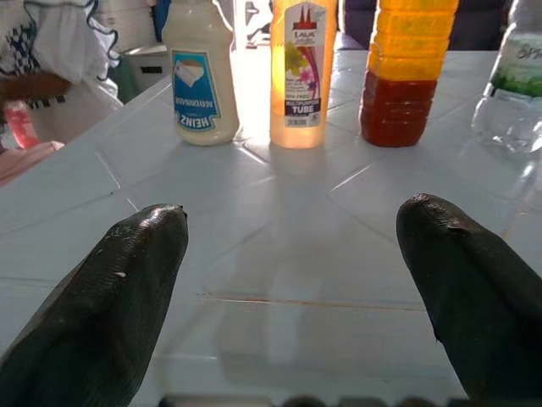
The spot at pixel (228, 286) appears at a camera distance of 0.182 metres.
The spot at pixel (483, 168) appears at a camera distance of 0.297 metres.
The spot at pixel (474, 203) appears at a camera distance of 0.251 metres.
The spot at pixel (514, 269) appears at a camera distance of 0.064 metres.
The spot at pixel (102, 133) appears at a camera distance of 0.367 metres.
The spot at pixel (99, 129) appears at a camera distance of 0.379 metres.
